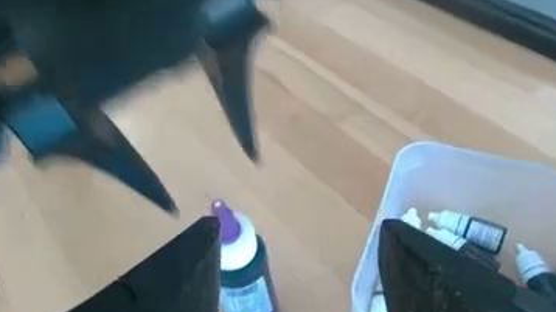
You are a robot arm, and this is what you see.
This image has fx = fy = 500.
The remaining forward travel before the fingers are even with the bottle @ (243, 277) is 125 mm.
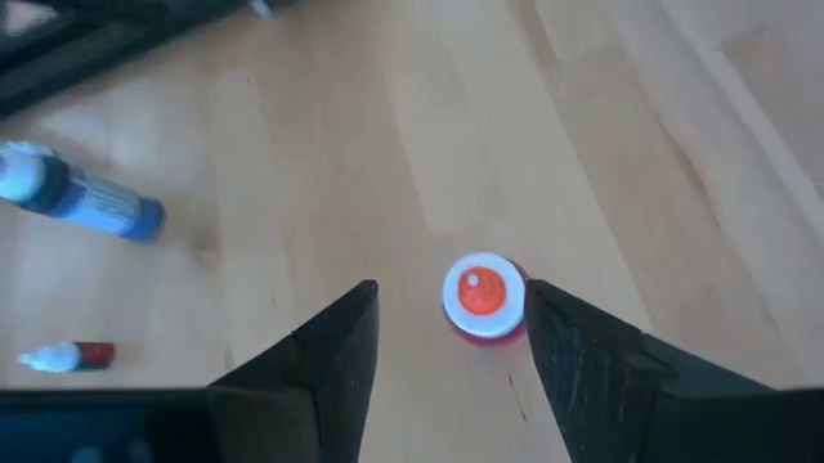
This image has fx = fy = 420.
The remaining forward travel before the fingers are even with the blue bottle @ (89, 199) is 152 mm.
